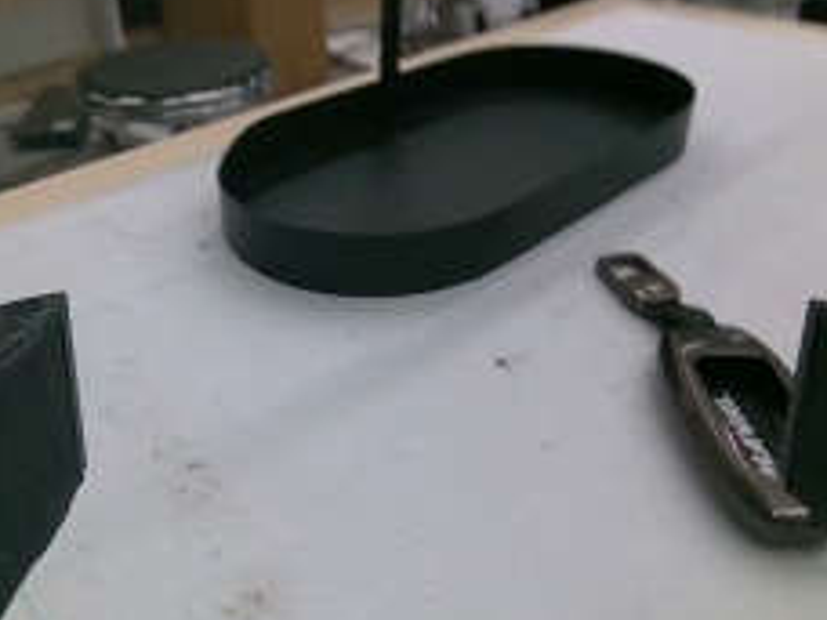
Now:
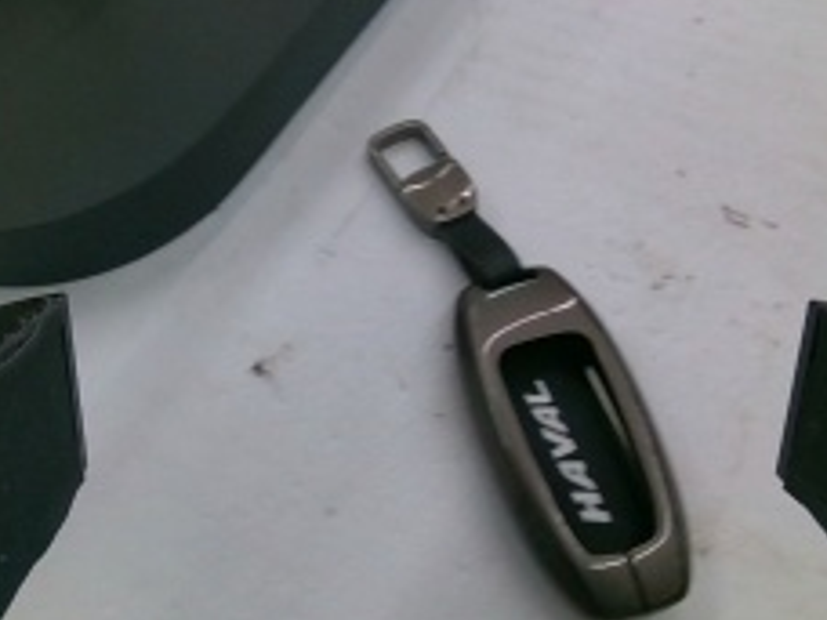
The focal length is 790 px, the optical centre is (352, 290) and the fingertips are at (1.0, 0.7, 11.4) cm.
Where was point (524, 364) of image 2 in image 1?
[714, 380]
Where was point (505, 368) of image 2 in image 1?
[700, 369]
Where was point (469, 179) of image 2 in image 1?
[675, 283]
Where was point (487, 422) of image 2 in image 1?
[681, 408]
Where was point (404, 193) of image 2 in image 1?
[623, 284]
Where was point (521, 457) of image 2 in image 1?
[709, 423]
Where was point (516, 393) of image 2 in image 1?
[708, 390]
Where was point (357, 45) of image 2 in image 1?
[591, 215]
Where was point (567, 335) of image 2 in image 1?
[753, 358]
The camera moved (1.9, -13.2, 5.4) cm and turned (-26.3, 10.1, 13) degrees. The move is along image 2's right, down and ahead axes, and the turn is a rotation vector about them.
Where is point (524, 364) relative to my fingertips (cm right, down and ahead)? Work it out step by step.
Same point in image 1: (714, 380)
Lens distortion: small
With the camera's turn undone = (714, 380) rotated by (26.3, -10.1, -13) degrees = (545, -58)
Shift in y = -58 - 364 = -422 px
Pixels from centre = -58 - 290 = -348 px
Depth = (focal length × move down - pixels from centre × move ahead) / shift = (790 × (-13.2) - (-348) × 5.4) / (-422) = (-10428 - (-1879.2)) / (-422) = -8548.8 / (-422) = 20.3 cm
Right of the camera = (x - centre x) × depth / focal length = (524 - 352) × 20.3 / 790 = 4.4 cm
Down from the camera = (y - centre y) × depth / focal length = (364 - 290) × 20.3 / 790 = 1.9 cm
Offset = (right, down, depth) - fingertips = (4.4, 1.9, 20.3) - (1.0, 0.7, 11.4) = (3.4, 1.2, 8.9) cm
Would the fingertips close on that exact spot? no
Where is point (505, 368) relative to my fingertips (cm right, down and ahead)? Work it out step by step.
Same point in image 1: (700, 369)
Lens distortion: small
With the camera's turn undone = (700, 369) rotated by (26.3, -10.1, -13) degrees = (531, -67)
Shift in y = -67 - 368 = -435 px
Pixels from centre = -67 - 290 = -357 px
Depth = (focal length × move down - pixels from centre × move ahead) / shift = (790 × (-13.2) - (-357) × 5.4) / (-435) = (-10428 - (-1927.8)) / (-435) = -8500.2 / (-435) = 19.5 cm
Right of the camera = (x - centre x) × depth / focal length = (505 - 352) × 19.5 / 790 = 3.8 cm
Down from the camera = (y - centre y) × depth / focal length = (368 - 290) × 19.5 / 790 = 1.9 cm
Offset = (right, down, depth) - fingertips = (3.8, 1.9, 19.5) - (1.0, 0.7, 11.4) = (2.8, 1.2, 8.1) cm
Would the fingertips close on that exact spot? no
